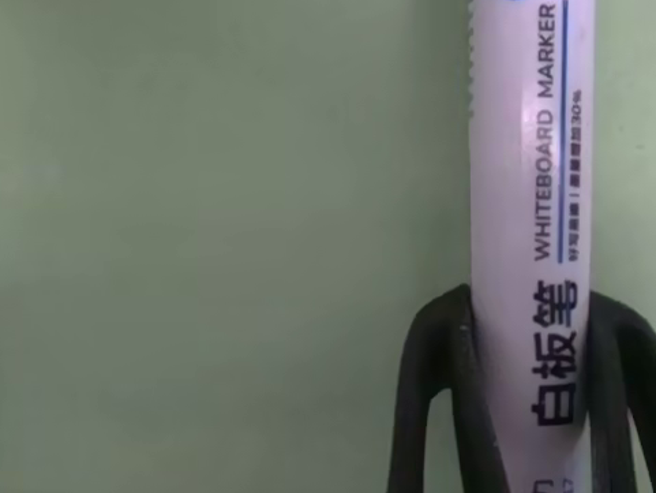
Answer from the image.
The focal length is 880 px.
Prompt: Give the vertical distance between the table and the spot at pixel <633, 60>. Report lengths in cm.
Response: 0.0 cm

